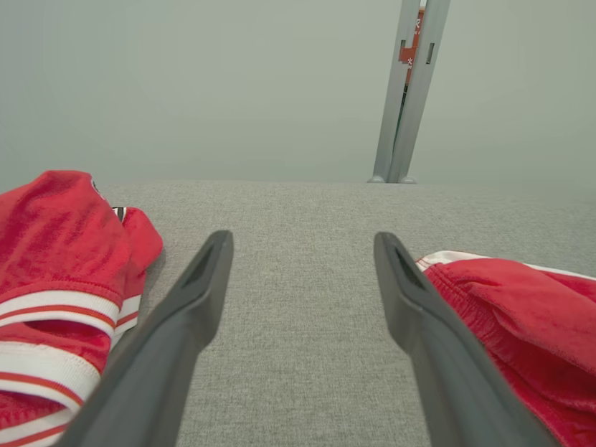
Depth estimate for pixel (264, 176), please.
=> 28.6 in
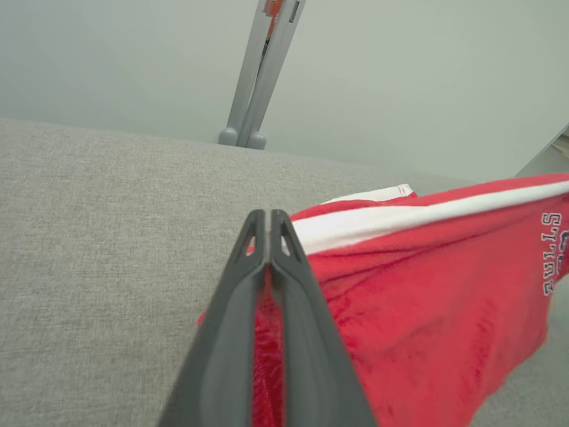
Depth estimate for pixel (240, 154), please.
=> 13.0 in
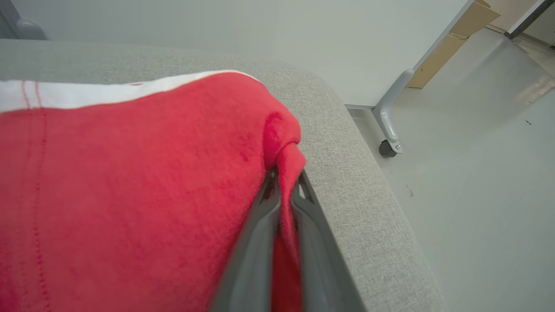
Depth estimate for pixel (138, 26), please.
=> 17.0 in
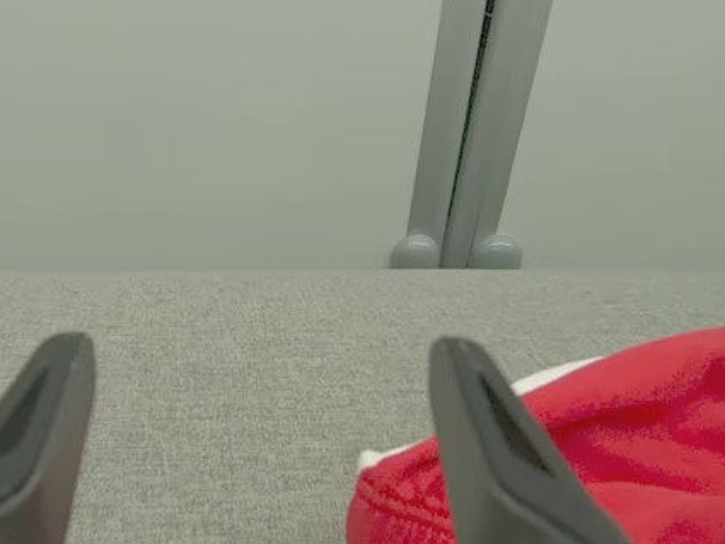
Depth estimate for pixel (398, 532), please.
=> 6.9 in
